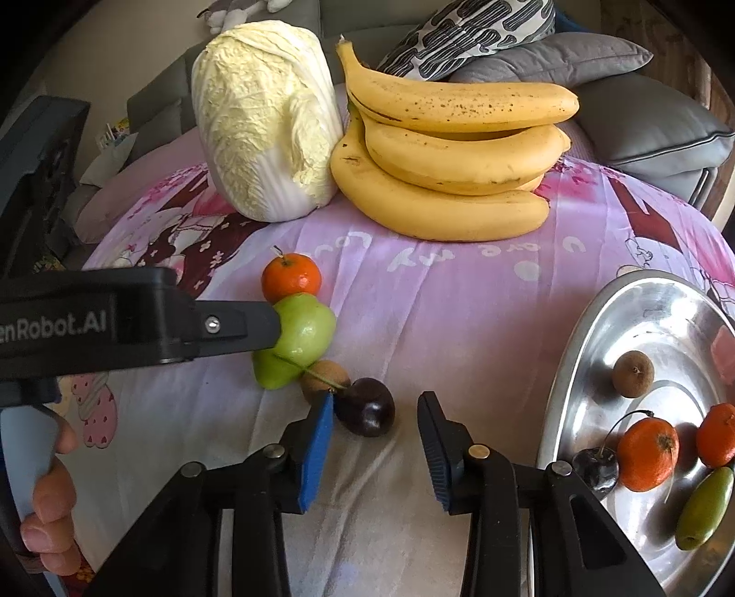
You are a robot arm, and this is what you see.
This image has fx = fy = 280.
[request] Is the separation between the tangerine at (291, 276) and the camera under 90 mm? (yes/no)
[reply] No.
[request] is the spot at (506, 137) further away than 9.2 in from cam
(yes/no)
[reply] No.
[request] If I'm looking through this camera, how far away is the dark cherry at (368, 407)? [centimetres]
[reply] Approx. 11.8 cm.
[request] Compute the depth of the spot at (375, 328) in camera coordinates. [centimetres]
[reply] Approx. 15.8 cm.
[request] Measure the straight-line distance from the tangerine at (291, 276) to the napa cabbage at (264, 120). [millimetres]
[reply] Approx. 102 mm.
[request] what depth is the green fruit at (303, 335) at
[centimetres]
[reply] Approx. 13.3 cm.
